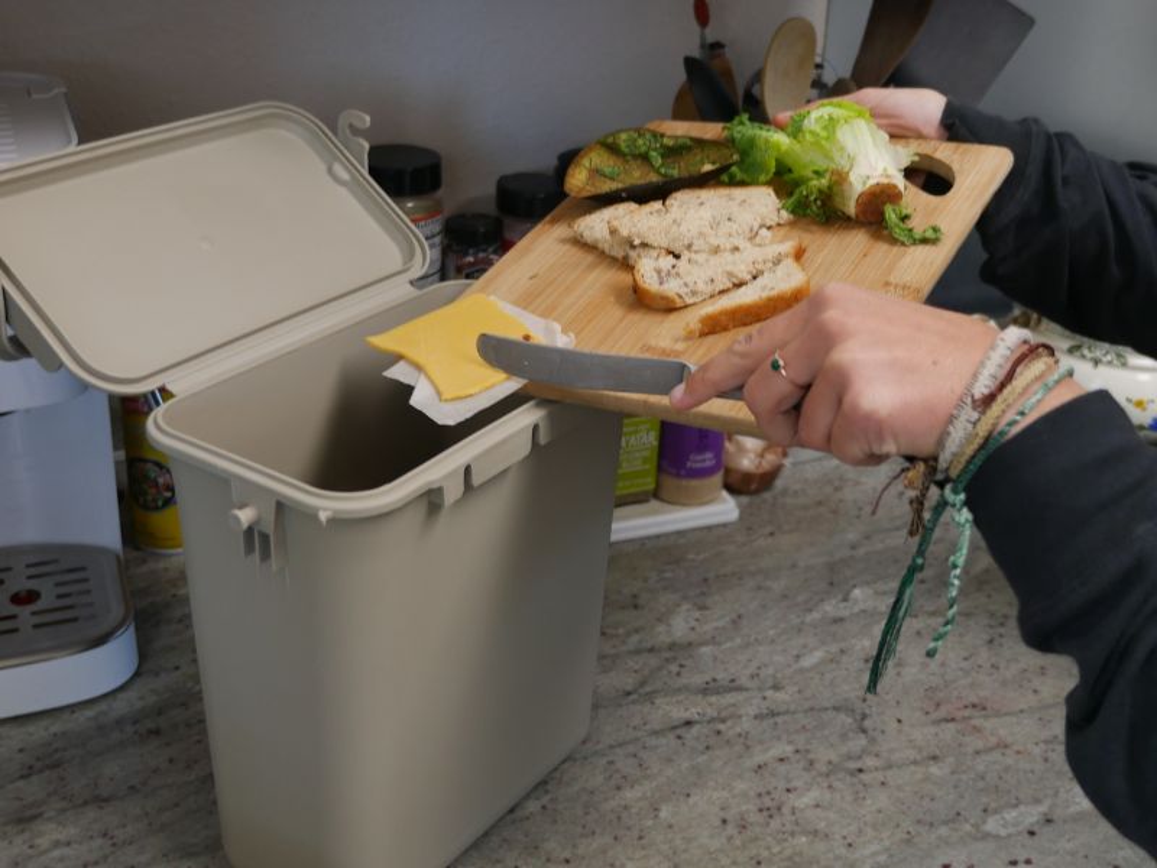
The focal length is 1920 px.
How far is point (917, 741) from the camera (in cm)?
127.1
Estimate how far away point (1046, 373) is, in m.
0.91
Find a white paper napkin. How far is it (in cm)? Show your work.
Pixel: (482, 398)
Endpoints: (414, 407), (564, 332)
Apparent span = sqrt((564 - 414)^2 + (407 - 332)^2) = 168 px
True span: about 9.6 cm
Distance from the camera = focal length * true span / apparent span = 1920 * 9.6 / 168 = 109.7 cm
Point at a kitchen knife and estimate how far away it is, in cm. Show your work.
Pixel: (585, 366)
Endpoints: (477, 349), (741, 389)
Apparent span = sqrt((741 - 477)^2 + (389 - 349)^2) = 267 px
True span: about 14.5 cm
Distance from the camera = focal length * true span / apparent span = 1920 * 14.5 / 267 = 104.3 cm
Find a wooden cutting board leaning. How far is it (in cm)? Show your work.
Pixel: (661, 333)
Endpoints: (470, 290), (1004, 177)
Apparent span = sqrt((1004 - 470)^2 + (290 - 177)^2) = 546 px
True span: about 34.3 cm
Distance from the camera = focal length * true span / apparent span = 1920 * 34.3 / 546 = 120.6 cm
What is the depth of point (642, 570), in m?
1.43
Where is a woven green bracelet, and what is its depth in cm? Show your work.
Pixel: (961, 544)
Endpoints: (868, 692), (1065, 368)
Apparent span = sqrt((1065 - 868)^2 + (692 - 368)^2) = 379 px
True span: about 18.9 cm
Distance from the camera = focal length * true span / apparent span = 1920 * 18.9 / 379 = 95.7 cm
